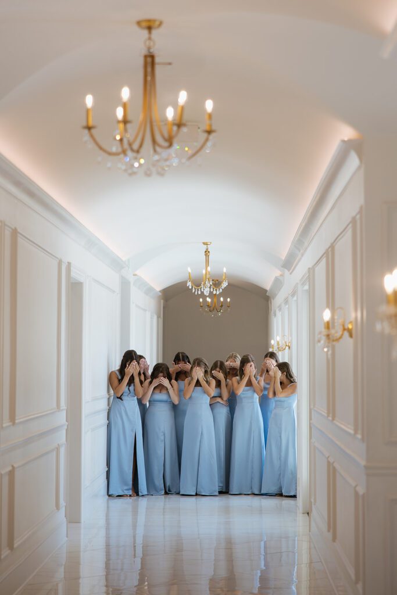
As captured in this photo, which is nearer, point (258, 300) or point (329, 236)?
point (329, 236)

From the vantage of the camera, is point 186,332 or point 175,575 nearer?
point 175,575

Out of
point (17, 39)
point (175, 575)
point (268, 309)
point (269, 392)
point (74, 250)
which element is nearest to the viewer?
point (17, 39)

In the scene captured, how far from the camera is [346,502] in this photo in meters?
5.04

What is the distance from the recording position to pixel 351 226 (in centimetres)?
475

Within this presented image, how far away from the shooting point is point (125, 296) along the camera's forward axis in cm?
1131

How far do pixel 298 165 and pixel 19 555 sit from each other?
3.68 metres

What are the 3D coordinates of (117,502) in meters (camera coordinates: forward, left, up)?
(9.06, 0.99, -2.52)

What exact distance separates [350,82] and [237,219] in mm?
5192

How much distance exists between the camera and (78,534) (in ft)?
23.5

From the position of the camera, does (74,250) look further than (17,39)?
Yes

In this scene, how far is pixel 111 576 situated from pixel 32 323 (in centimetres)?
202

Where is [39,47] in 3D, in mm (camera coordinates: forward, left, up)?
(3848, 832, 1304)

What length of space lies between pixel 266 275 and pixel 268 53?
10462 mm

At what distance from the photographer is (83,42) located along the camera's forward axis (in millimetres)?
3883

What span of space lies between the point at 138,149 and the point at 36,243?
2.95 meters

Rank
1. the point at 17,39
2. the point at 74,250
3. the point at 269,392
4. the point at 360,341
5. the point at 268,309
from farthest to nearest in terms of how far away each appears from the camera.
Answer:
the point at 268,309 > the point at 269,392 > the point at 74,250 > the point at 360,341 > the point at 17,39

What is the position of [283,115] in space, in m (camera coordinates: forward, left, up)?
(5.00, -0.58, 1.24)

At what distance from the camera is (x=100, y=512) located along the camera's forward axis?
27.3 ft

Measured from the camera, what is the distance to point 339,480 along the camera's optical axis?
541 cm

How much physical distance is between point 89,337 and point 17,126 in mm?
3701

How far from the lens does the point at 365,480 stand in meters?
4.29

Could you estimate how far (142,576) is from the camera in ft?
18.5
